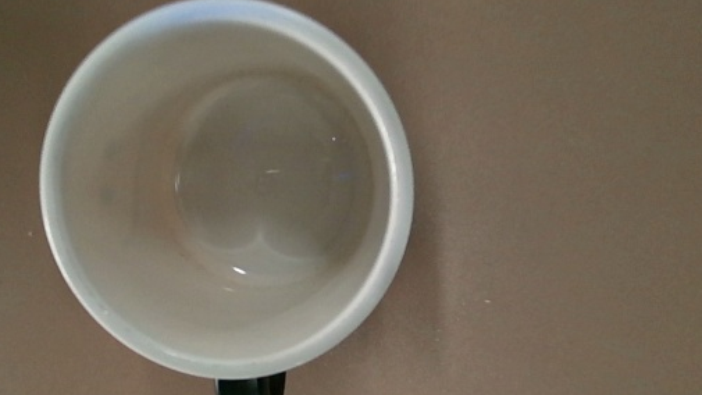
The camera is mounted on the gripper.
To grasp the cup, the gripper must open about 0.099 meters.
